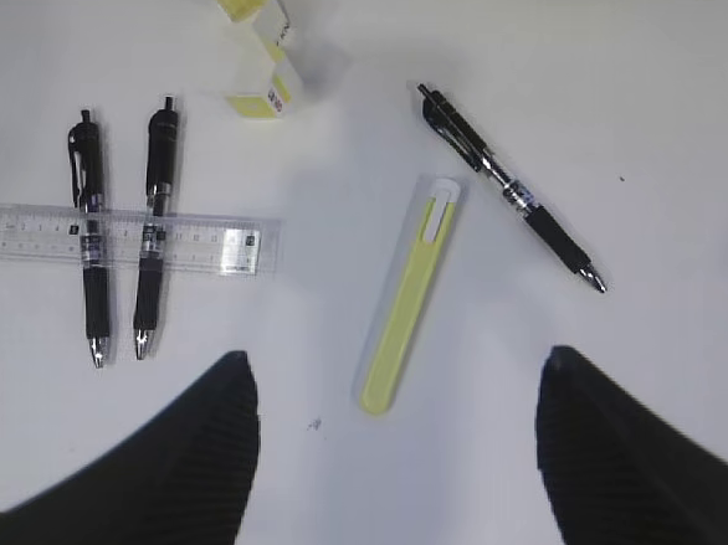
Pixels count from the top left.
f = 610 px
measured fingertip distance to the yellow-green knife @ <409, 292>: 19.6 centimetres.
